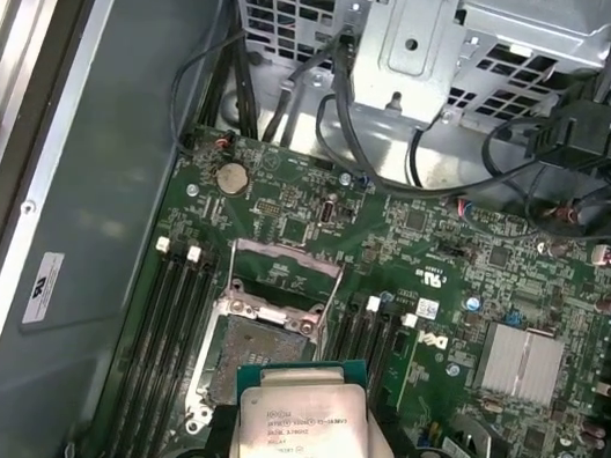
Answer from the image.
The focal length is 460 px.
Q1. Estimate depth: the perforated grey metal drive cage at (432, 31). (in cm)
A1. Approximately 23.2 cm.

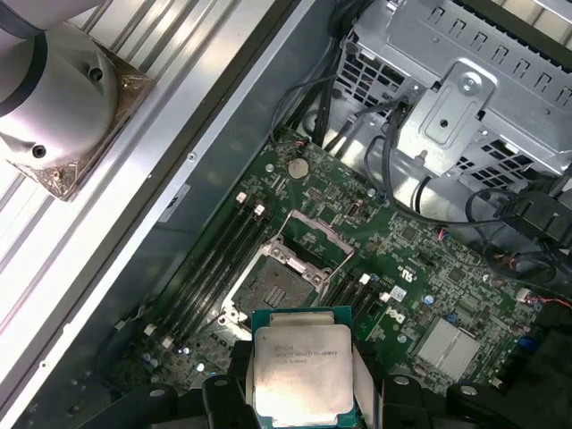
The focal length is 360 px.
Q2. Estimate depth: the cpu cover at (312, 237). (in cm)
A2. Approximately 34.0 cm.

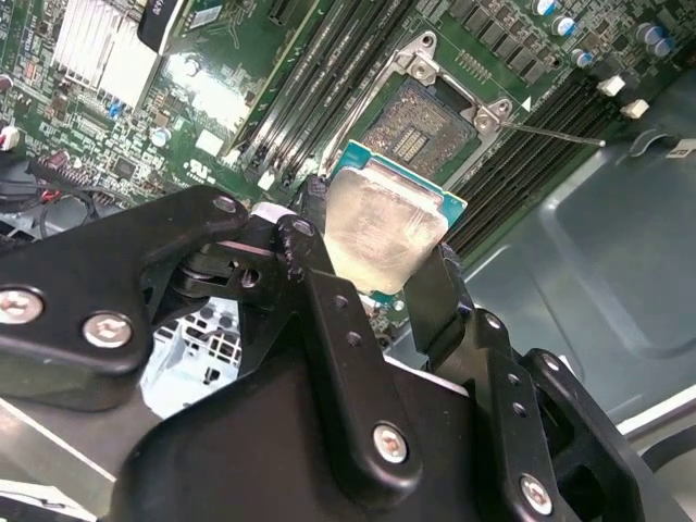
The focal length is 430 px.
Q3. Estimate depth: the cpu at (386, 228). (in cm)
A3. Approximately 14.5 cm.

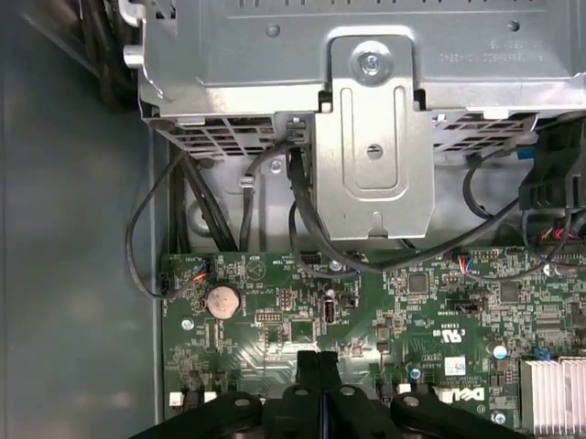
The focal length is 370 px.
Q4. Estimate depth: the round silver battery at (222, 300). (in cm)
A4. Approximately 22.3 cm.

